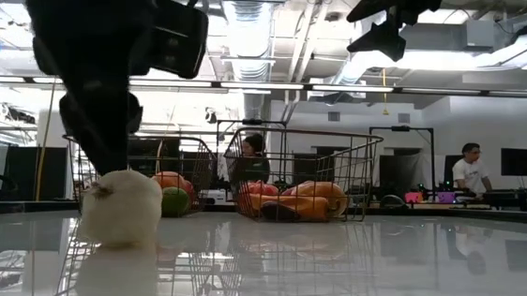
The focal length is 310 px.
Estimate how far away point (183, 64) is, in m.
0.253
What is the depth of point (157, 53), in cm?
24.3
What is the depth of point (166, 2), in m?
0.228
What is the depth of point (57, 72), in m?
0.165
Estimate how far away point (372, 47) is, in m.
0.481
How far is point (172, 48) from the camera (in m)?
0.237
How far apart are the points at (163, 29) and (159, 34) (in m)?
0.007
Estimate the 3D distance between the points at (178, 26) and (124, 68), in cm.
7.3
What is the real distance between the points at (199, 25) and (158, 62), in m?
0.048
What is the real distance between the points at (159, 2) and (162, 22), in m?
0.019
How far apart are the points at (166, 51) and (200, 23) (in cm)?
3.5
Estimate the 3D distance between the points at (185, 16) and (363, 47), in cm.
34.1
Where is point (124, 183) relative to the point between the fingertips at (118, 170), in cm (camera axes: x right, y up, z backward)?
-0.8, -0.9, -2.5
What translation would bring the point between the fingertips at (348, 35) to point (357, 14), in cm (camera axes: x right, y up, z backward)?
0.3, 1.4, 3.4
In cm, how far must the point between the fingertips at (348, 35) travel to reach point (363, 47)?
3.7
